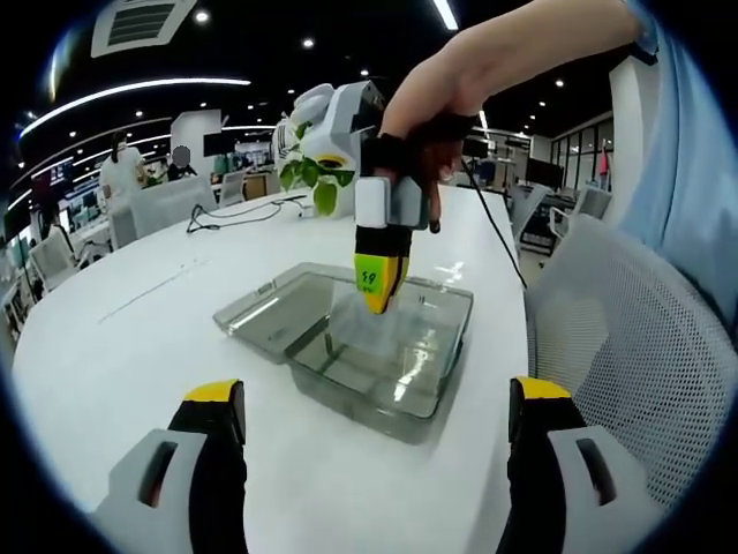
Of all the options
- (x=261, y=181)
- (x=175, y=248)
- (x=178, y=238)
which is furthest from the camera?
(x=261, y=181)

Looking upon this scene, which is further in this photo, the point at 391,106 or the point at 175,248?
the point at 175,248

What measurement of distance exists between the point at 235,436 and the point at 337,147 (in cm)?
18.5

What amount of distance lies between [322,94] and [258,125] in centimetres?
603.1

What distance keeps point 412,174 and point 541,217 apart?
307.1 centimetres

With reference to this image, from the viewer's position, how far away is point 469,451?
0.132 meters

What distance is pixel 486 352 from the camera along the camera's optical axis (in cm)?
22.7

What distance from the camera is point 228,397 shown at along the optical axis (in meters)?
0.074

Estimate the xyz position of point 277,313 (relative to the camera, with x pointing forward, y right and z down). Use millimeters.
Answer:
(240, -103, 39)

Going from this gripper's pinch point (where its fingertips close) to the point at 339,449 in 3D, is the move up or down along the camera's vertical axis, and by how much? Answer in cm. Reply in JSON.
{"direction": "down", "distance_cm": 6.3}

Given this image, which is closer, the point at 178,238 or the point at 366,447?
the point at 366,447

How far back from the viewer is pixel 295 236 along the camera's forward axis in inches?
21.60

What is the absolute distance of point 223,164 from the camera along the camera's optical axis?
286.4cm

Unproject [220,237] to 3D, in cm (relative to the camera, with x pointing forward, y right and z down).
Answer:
(56.1, -41.9, -10.5)

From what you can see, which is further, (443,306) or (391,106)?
(443,306)

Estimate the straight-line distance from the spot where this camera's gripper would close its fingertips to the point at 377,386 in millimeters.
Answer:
84

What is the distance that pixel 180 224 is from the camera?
0.744 metres

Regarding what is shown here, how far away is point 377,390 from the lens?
0.616 ft

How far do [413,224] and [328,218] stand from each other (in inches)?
22.40

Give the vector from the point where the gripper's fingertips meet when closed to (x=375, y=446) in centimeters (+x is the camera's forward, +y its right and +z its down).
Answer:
(2.6, -0.3, 6.2)

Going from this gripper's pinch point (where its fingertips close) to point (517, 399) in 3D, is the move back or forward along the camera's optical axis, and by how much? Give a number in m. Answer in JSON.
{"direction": "back", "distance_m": 0.036}

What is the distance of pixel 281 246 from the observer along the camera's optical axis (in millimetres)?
488

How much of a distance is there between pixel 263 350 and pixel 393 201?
15.5 cm

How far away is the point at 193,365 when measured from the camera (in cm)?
18.7

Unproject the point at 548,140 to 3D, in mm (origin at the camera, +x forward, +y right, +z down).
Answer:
(4127, 4230, -3313)

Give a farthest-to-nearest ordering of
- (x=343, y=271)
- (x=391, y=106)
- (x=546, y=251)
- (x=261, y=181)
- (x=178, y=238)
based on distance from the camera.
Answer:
(x=261, y=181) > (x=546, y=251) > (x=178, y=238) > (x=343, y=271) > (x=391, y=106)
